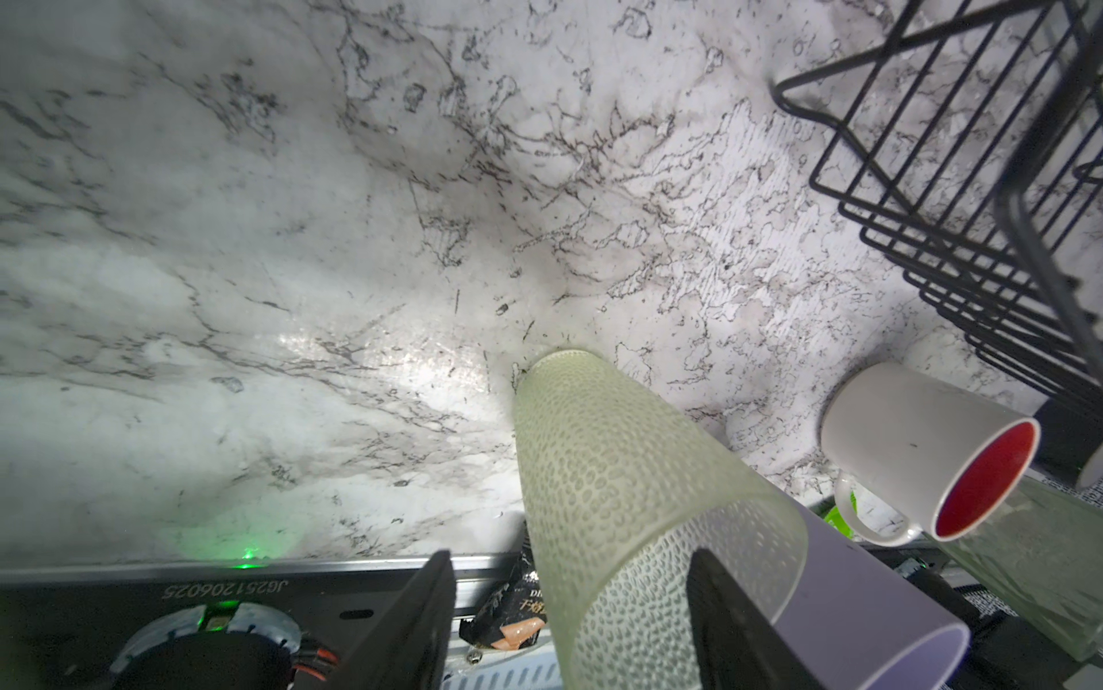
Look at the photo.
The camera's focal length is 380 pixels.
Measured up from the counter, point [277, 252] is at 0 centimetres.
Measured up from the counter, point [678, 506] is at 11 centimetres.
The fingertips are 11 centimetres off the counter.
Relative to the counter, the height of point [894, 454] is 5 centimetres.
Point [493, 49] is 0 centimetres above the counter.
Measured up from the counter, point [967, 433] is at 7 centimetres.
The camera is 17 centimetres above the counter.
